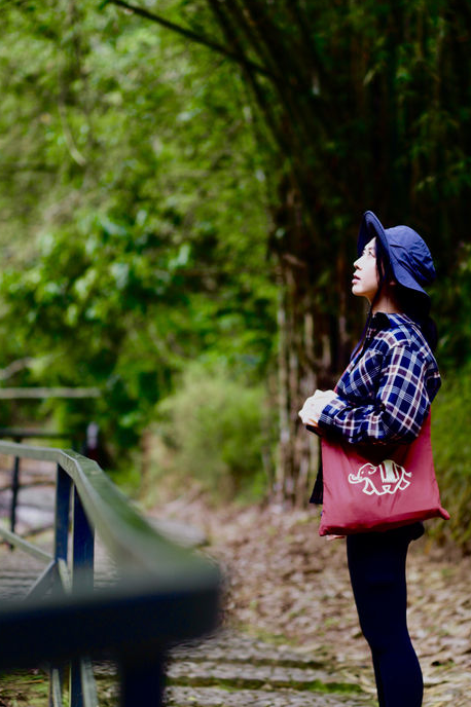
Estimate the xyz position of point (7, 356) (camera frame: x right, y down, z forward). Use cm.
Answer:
(-488, 6, 1871)

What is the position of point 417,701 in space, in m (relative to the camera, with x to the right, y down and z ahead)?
(0.54, 1.04, 2.52)

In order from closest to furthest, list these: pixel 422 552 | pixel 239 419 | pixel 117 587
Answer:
pixel 117 587
pixel 422 552
pixel 239 419

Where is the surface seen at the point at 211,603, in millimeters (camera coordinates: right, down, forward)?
(-25, 261, 895)

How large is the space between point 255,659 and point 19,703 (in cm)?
142

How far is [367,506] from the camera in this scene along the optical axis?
2.45 meters

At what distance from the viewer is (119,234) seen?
29.3 ft

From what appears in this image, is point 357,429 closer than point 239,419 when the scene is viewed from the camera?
Yes

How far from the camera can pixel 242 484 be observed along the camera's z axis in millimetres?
10458

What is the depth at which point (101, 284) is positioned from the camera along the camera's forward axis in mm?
9037

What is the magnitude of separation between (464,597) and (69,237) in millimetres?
6094

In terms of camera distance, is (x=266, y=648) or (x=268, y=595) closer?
(x=266, y=648)

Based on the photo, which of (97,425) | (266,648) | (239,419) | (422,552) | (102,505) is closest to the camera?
(102,505)

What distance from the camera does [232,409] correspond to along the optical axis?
35.1 ft

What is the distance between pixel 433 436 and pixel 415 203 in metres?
1.84

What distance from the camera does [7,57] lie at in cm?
963

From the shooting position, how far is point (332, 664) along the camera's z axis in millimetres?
4573

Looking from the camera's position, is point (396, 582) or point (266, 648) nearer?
point (396, 582)

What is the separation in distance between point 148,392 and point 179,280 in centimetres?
369

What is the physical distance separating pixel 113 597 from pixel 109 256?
835 cm

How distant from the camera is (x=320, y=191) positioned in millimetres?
7269

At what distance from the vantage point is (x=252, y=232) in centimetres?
938

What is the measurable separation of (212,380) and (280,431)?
300cm
